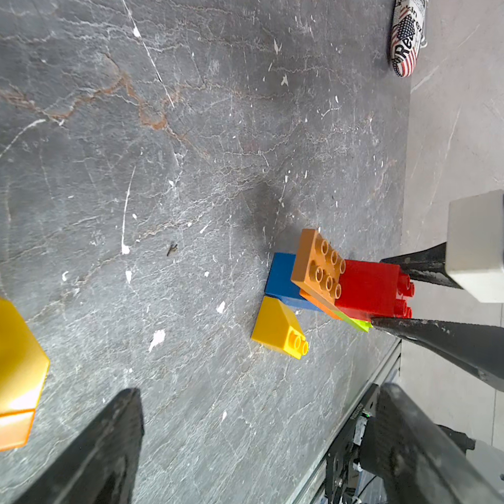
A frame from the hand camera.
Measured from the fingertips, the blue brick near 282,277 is 16.8 cm away.
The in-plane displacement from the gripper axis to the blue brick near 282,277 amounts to 1.9 cm right and 7.0 cm down.
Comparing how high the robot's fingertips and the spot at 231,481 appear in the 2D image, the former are higher.
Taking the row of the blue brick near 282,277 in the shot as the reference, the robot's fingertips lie below it.
